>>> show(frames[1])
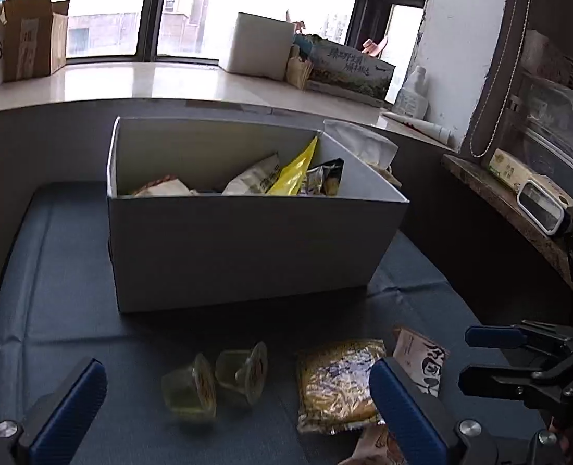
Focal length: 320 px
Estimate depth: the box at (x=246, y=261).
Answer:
27.6 cm
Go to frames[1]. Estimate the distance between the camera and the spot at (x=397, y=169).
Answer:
69.3 cm
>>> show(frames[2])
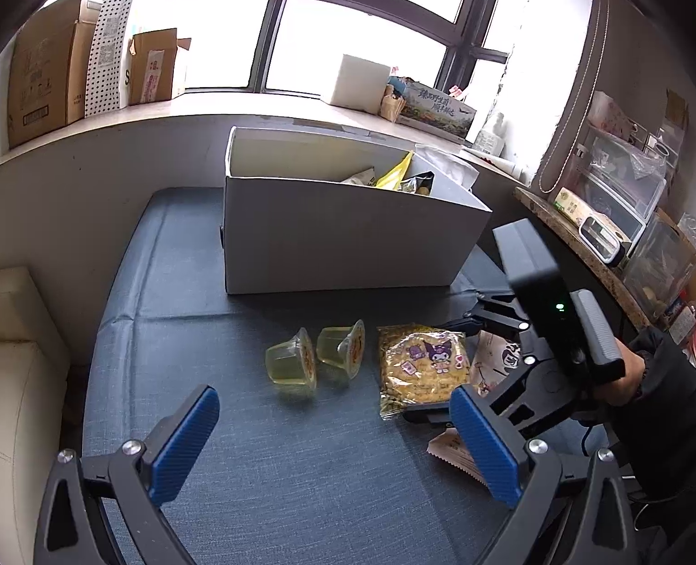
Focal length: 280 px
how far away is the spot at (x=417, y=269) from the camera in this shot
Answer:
32.3 cm
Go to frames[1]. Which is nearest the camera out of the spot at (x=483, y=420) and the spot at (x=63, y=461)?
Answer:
The spot at (x=63, y=461)
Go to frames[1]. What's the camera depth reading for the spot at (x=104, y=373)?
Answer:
9.3 cm
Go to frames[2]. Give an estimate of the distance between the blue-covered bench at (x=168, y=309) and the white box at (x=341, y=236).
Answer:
17.6 cm
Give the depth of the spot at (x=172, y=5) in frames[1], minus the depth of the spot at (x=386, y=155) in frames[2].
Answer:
33.3 cm
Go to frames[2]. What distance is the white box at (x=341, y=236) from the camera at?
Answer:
25.4 cm
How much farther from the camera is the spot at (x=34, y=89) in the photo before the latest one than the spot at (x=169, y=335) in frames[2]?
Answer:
20.4 cm
